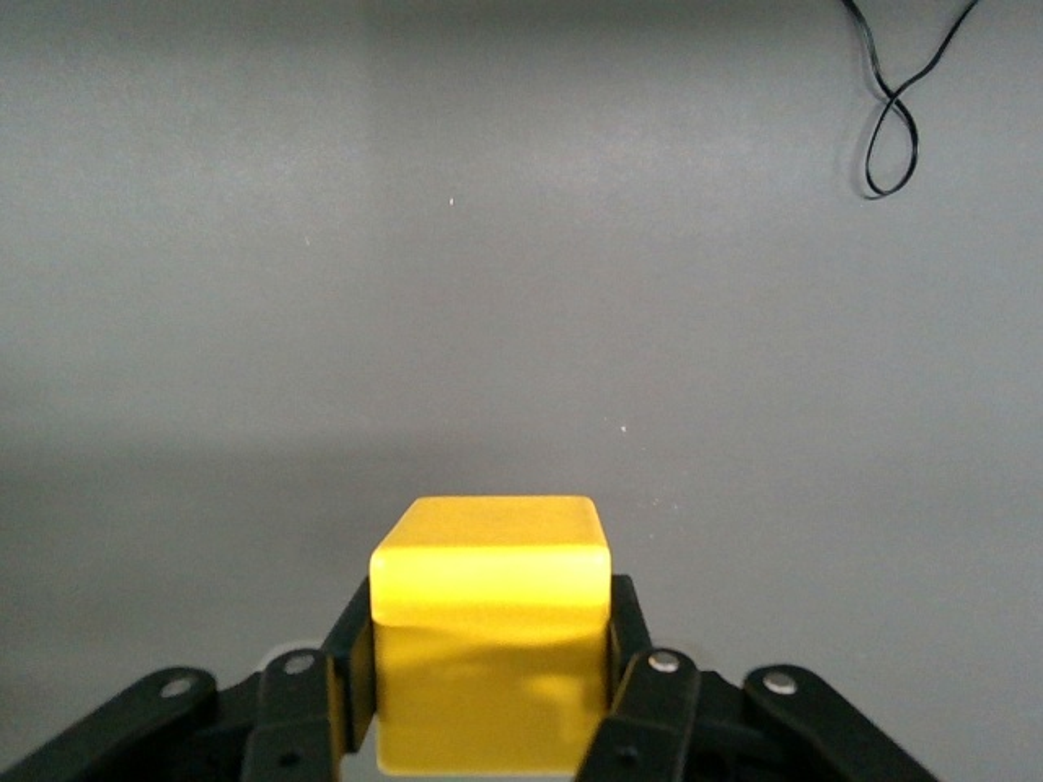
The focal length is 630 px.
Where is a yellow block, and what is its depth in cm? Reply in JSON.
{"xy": [491, 587], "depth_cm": 12.8}
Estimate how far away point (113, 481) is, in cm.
55.1
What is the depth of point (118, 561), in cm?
56.7
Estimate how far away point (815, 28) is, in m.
0.475
